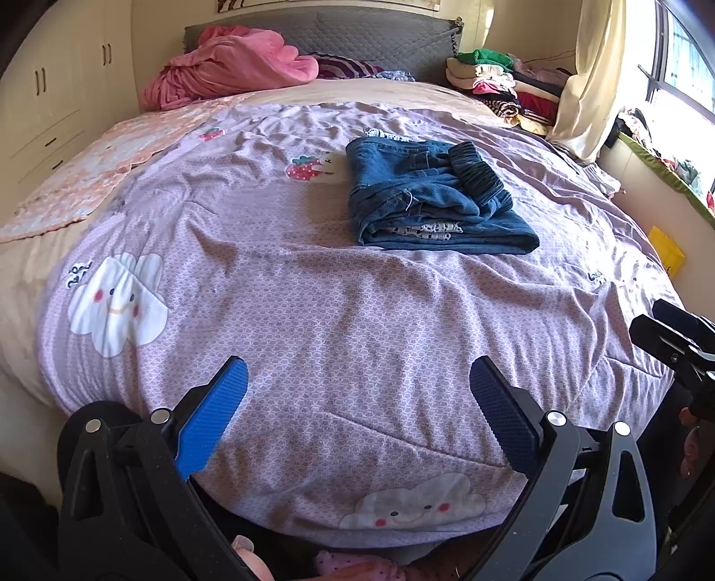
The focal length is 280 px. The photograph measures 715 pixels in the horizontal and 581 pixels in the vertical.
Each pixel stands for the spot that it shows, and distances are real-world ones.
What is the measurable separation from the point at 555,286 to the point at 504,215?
93 millimetres

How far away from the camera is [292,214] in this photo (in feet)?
0.842

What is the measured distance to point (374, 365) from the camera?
169mm

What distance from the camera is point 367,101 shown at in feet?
2.470

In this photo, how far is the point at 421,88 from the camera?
47.03 inches

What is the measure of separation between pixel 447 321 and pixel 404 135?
0.385 meters

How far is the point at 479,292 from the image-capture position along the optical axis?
20.6 cm

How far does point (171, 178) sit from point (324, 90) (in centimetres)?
91.1

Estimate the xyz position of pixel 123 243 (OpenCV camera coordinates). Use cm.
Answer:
(-25.4, -4.5, 21.7)

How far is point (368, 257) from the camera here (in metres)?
0.202

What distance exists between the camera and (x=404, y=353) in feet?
0.574

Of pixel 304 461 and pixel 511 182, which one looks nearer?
pixel 304 461

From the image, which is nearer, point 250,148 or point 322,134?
point 250,148

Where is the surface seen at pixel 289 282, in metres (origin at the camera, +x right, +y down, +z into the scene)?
(-0.049, -0.002, 0.199)

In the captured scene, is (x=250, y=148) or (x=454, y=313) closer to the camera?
(x=454, y=313)

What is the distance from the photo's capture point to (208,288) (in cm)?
19.3

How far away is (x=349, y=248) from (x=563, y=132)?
1.879 m

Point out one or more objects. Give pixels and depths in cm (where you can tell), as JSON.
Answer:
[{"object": "purple bedspread", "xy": [312, 322], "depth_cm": 18.3}, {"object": "yellow bag", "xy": [666, 254]}, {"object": "pink blanket", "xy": [233, 62]}, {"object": "curtain", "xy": [589, 80]}]
